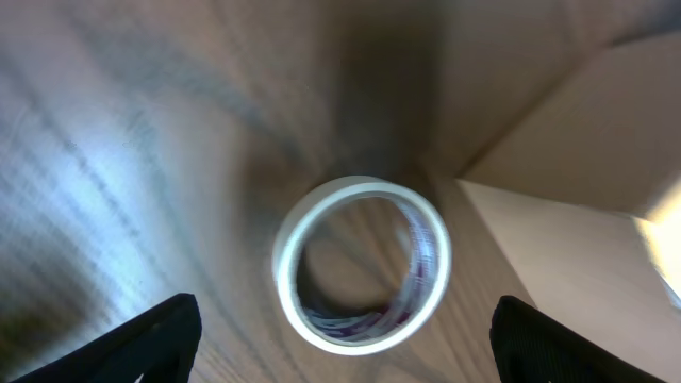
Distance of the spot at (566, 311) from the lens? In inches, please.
It's roughly 8.5 inches from the lens.
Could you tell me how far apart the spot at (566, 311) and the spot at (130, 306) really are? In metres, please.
Best guess: 0.248 metres.
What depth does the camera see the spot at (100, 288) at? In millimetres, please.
Its depth is about 156 millimetres.
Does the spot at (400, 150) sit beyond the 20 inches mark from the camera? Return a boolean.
false
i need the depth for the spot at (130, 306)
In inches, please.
Looks like 6.4 inches.
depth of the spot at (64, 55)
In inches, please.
Maybe 5.4 inches.
